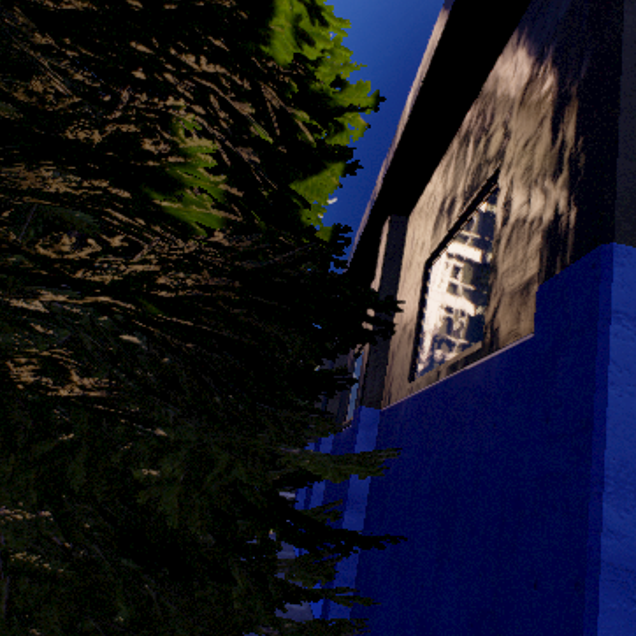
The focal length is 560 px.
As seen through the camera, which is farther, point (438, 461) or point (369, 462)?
point (438, 461)

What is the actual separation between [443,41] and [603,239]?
6.38 metres

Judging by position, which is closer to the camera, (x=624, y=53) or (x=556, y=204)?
(x=624, y=53)

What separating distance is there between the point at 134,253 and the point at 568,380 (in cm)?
453

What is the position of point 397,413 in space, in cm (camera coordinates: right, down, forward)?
(162, 189, 1105)

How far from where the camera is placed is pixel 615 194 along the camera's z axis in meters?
3.50

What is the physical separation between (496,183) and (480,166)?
2.57 feet

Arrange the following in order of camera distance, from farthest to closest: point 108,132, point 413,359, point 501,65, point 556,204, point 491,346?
point 413,359
point 501,65
point 491,346
point 556,204
point 108,132

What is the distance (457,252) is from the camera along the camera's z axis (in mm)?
9387

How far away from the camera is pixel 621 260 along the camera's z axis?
3.38 meters

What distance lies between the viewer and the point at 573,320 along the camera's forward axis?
143 inches

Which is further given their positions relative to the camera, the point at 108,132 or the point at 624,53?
the point at 624,53

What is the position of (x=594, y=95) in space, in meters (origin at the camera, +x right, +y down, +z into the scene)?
(2.01, -1.61, 3.97)

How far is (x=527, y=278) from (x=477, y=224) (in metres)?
2.94

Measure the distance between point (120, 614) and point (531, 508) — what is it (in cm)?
313

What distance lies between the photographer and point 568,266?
3.86 meters

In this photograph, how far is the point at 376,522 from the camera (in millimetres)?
11022

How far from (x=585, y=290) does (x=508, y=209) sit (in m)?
3.56

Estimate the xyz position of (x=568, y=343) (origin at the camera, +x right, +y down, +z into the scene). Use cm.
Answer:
(167, 17, 364)

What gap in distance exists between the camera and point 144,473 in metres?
3.59

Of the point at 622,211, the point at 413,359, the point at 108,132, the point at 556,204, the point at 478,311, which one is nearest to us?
the point at 108,132

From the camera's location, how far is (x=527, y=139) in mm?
6638

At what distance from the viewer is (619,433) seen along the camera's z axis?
122 inches
